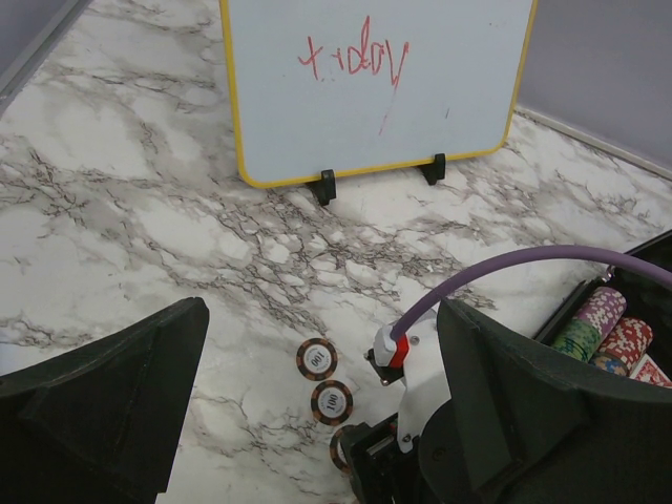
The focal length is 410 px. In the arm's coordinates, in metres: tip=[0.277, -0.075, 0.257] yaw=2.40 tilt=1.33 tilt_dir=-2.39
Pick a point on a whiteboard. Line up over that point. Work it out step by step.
Whiteboard: at (347, 86)
Where the gripper would land: (245, 393)
Offset right in the picture ≈ 0.060 m
Offset up in the picture ≈ 0.280 m
Picture right, in the arm's axes = (cos(yaw), sin(yaw)) = (cos(2.40), sin(2.40)) = (-0.737, 0.675)
Picture up, in the arm's axes = (-sin(yaw), cos(yaw)) = (-0.675, -0.737)
Move = offset right * picture right + offset up * picture up = 0.060 * (-0.737, 0.675) + 0.280 * (-0.675, -0.737) = (-0.233, -0.166) m
New position = tip + move = (0.277, -0.075) + (-0.233, -0.166) = (0.044, -0.241) m
Distance to move = sqrt((-0.233)^2 + (-0.166)^2) = 0.286 m
Already lined up (within 0.02 m)? 0.286 >= 0.02, so no
